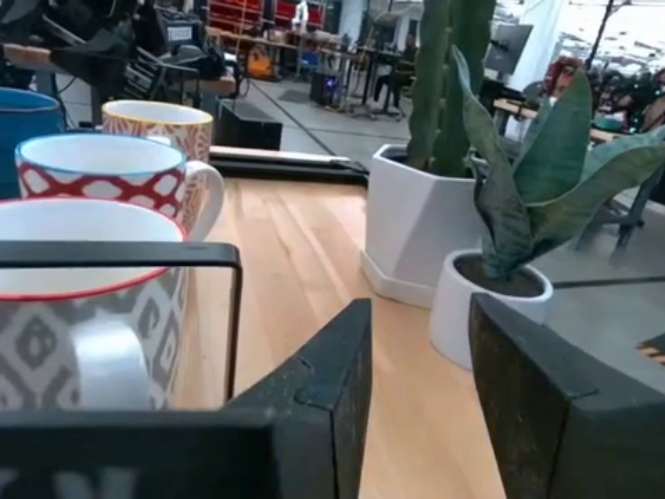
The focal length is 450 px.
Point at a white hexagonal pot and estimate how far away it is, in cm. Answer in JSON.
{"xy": [423, 221], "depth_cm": 42.5}
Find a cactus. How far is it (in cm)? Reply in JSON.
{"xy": [453, 27], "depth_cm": 38.4}
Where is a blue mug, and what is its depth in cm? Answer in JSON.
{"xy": [2, 117], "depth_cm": 30.6}
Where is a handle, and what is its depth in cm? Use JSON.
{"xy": [97, 338], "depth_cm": 14.2}
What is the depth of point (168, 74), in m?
0.507
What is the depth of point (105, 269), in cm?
14.9
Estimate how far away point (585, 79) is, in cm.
28.7
